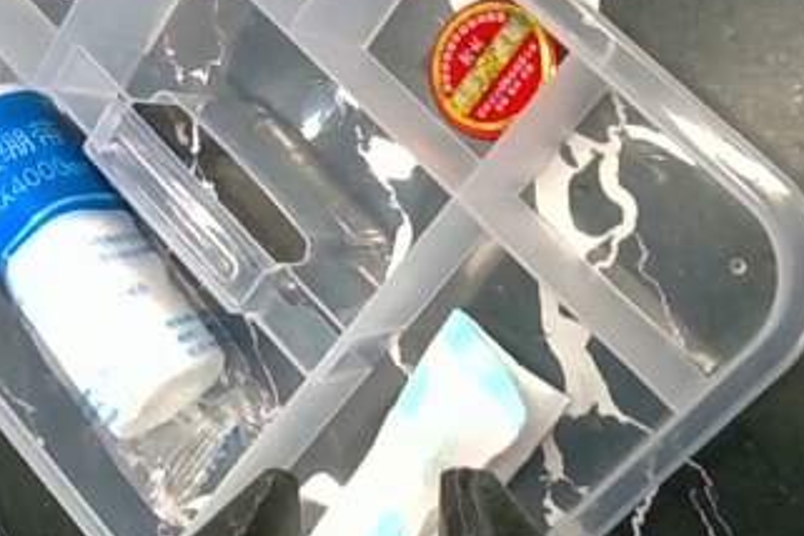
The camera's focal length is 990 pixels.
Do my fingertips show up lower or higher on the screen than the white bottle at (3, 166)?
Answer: Lower
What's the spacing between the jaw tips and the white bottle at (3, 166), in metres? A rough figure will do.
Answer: About 0.12 metres
